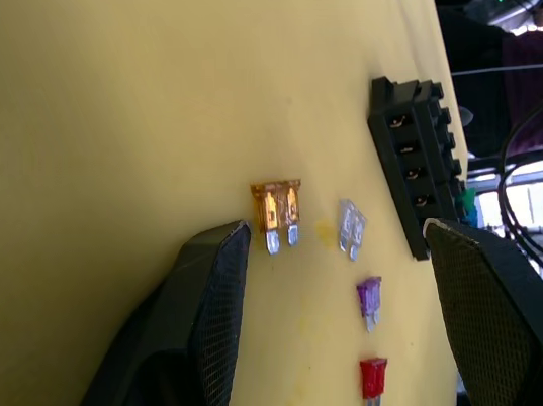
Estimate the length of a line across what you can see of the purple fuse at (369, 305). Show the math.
Physical size ≈ 2.1 cm
Endpoints: (369, 278), (369, 331)
Apparent size = 331 − 278 = 53 px
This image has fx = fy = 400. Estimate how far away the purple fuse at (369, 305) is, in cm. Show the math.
Depth = focal length × physical size ÷ apparent size = 400 × 2.1 ÷ 53 = 15.8 cm
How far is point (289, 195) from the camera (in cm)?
11.4
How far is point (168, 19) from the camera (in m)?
0.08
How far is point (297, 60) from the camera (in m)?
0.13
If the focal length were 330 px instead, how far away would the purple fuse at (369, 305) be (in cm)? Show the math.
Depth = focal length × physical size ÷ apparent size = 330 × 2.1 ÷ 53 = 13.1 cm
